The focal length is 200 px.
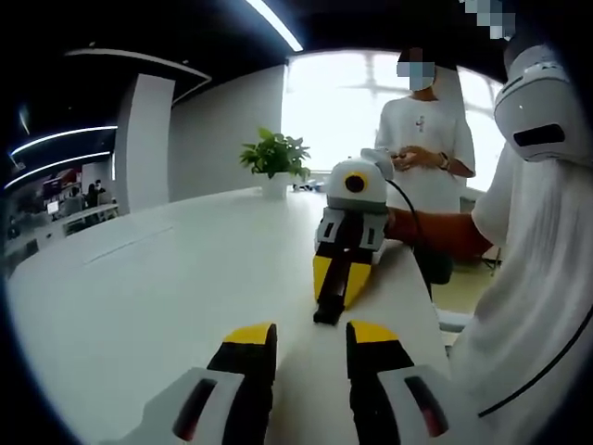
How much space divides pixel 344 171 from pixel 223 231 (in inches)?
12.31

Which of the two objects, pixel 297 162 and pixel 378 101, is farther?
pixel 378 101

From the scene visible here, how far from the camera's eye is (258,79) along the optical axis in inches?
81.07

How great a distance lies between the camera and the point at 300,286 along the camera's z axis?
22.3 centimetres

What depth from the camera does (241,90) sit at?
84.98 inches

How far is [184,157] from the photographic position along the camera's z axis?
8.871 feet

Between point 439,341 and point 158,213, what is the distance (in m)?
0.89

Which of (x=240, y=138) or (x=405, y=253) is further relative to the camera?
(x=240, y=138)

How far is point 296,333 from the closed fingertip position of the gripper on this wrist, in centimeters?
4.5

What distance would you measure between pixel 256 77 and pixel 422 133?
8.385 ft

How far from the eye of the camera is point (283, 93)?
2.06 metres

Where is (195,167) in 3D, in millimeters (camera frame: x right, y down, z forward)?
(-1774, -1050, 2697)

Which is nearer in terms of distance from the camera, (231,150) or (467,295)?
(467,295)

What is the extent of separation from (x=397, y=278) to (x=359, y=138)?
223.9cm

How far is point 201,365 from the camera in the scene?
106 millimetres

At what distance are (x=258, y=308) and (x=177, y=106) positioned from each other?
4.03 meters

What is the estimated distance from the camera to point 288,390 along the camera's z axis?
0.10 metres

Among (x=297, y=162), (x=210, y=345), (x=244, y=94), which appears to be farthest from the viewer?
(x=244, y=94)

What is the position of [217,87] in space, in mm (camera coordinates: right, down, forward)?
(-1363, -2259, 2214)

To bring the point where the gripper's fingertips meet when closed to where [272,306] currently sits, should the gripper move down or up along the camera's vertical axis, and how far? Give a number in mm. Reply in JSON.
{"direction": "down", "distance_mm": 24}

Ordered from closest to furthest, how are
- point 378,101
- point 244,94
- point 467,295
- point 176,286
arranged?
point 176,286 < point 467,295 < point 378,101 < point 244,94

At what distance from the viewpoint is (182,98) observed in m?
2.34

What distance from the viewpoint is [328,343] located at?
0.14m

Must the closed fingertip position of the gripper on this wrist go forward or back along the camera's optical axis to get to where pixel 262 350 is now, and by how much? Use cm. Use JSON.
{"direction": "back", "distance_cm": 5.1}

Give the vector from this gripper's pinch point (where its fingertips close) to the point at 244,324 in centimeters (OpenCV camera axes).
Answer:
(-5.2, 3.3, 3.2)

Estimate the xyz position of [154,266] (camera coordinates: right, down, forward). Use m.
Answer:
(-0.239, 0.055, 0.241)

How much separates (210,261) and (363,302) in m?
0.22
